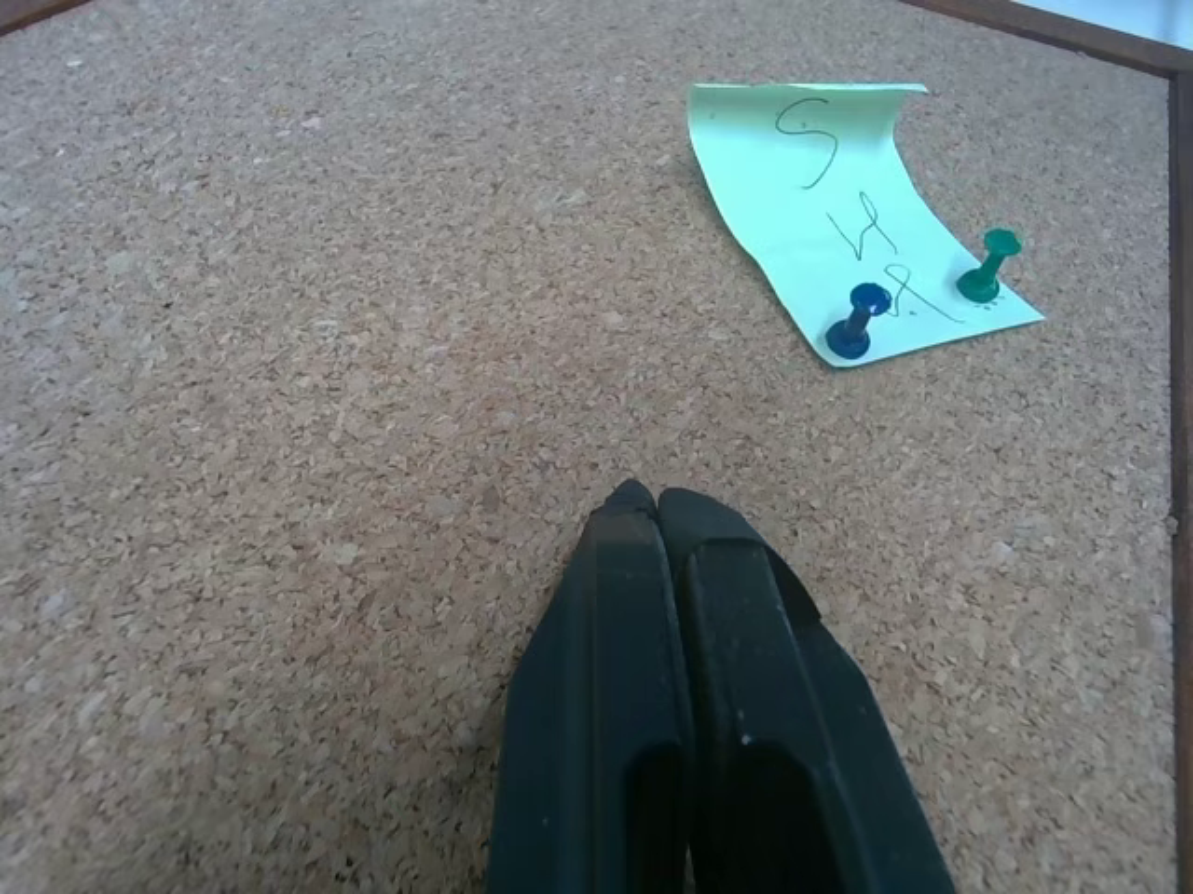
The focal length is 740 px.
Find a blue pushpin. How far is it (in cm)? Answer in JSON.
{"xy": [858, 321], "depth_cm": 12.6}
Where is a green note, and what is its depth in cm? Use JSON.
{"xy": [839, 215], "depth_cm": 15.6}
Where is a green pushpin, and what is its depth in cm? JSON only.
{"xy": [990, 265], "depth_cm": 13.9}
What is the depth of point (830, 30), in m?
0.21
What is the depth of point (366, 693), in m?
0.09
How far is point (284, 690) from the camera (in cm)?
8.8
